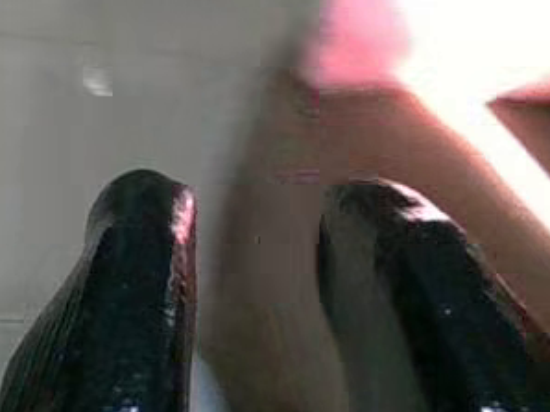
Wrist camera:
[INFO] point column 113, row 339 z-depth: 63 millimeters
[INFO] greater camera distance (point column 329, row 170, point column 144, row 268): Point column 329, row 170
[INFO] point column 65, row 366 vs point column 386, row 82 farther: Point column 386, row 82
[INFO] real distance point column 329, row 170 to point column 113, row 339: 432 millimeters
[INFO] estimated depth of point column 371, row 60: 539 millimeters
[INFO] line length point column 65, row 366 to point column 371, row 60: 500 millimeters
[INFO] point column 454, row 117 depth value: 539 millimeters
